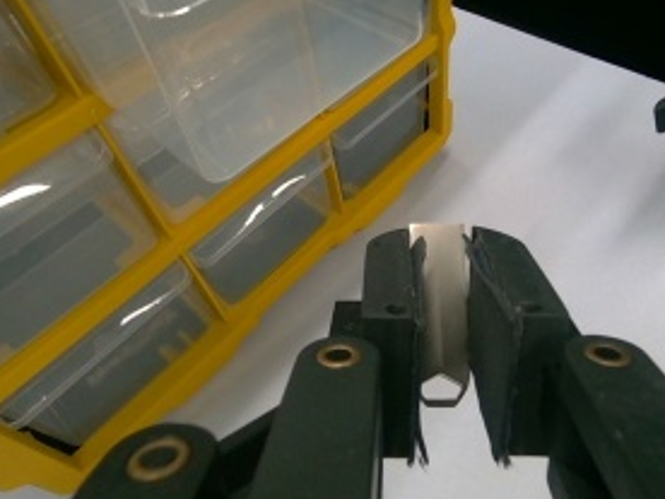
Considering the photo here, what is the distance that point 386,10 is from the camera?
30.2 centimetres

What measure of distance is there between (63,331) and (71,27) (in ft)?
0.483

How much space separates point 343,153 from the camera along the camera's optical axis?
382mm

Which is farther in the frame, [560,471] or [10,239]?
[10,239]

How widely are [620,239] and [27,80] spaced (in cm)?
39.3

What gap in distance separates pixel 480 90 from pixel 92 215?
39.9 cm

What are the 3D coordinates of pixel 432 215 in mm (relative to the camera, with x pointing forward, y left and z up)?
(434, -85, 28)

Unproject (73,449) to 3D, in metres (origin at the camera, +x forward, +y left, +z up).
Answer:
(0.335, 0.156, -0.121)

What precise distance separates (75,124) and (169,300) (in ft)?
0.383

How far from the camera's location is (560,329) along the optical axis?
0.236 ft

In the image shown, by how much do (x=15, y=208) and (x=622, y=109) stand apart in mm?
492

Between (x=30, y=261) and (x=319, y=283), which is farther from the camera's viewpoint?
(x=319, y=283)

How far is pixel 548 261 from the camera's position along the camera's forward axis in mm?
391

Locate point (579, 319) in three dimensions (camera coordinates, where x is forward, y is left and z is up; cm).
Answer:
(35.9, -17.7, -5.0)

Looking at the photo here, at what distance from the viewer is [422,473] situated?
317 mm

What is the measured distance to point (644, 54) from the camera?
1.099 m

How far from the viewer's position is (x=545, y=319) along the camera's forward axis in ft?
0.233

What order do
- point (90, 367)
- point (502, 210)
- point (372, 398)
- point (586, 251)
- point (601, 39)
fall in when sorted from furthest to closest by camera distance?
1. point (601, 39)
2. point (502, 210)
3. point (586, 251)
4. point (90, 367)
5. point (372, 398)

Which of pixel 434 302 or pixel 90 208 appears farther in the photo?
pixel 90 208

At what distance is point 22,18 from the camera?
7.76 inches

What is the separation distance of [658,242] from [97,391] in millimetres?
408

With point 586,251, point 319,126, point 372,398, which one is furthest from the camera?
point 586,251

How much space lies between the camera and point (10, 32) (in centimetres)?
19.9
